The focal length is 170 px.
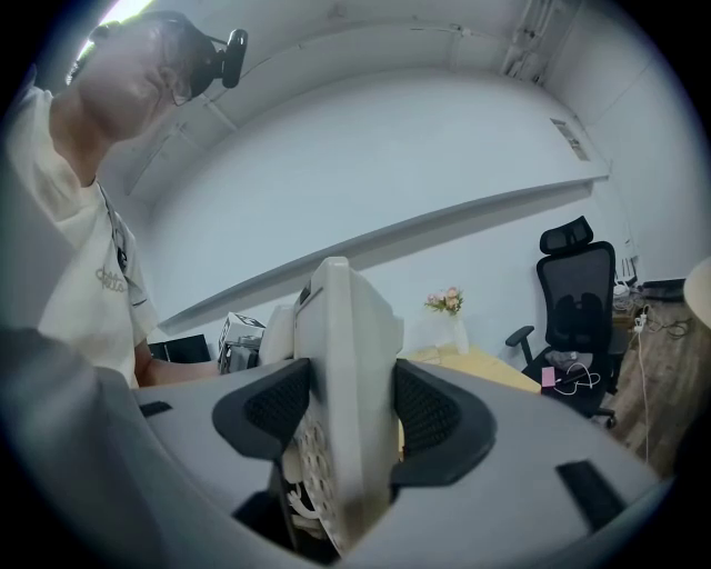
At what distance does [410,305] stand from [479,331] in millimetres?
483

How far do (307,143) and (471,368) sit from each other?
1656mm

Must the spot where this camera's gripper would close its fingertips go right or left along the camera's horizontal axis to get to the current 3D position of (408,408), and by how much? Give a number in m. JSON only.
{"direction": "right", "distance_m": 0.035}

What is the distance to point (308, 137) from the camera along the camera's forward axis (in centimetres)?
101.4

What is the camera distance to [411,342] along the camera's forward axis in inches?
37.55

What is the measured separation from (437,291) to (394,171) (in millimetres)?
761

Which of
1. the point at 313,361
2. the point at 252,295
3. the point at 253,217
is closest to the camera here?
the point at 313,361

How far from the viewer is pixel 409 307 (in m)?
0.97

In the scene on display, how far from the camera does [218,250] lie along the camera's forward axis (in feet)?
3.56

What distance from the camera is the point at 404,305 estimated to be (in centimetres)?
98.0

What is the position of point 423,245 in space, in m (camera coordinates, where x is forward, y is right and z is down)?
(0.985, 0.432, -0.221)

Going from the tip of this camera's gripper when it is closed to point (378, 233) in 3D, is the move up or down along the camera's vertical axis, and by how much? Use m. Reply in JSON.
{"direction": "up", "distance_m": 0.325}

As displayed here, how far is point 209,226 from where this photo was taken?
1135mm

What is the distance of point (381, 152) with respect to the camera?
2.949 feet

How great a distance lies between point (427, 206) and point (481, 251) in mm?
480

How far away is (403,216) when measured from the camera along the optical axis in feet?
2.78

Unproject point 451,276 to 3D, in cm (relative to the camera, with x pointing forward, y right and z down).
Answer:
(94.1, 59.6, -2.7)

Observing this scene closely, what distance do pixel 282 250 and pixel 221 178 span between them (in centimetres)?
112.3

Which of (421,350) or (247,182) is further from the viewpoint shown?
(247,182)

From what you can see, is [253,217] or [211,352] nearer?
[253,217]

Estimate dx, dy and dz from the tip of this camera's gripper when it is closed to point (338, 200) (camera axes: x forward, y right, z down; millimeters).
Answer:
(817, -86, -522)

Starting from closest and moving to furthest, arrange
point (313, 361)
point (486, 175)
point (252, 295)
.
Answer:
point (313, 361) < point (486, 175) < point (252, 295)

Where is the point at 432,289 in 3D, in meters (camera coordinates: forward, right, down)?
(0.956, 0.474, 0.054)

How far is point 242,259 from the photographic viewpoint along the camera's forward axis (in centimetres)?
102.5

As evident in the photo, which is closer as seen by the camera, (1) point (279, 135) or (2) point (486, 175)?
(2) point (486, 175)

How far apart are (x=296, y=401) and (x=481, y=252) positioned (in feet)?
3.98

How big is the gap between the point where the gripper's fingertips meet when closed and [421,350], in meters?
0.94
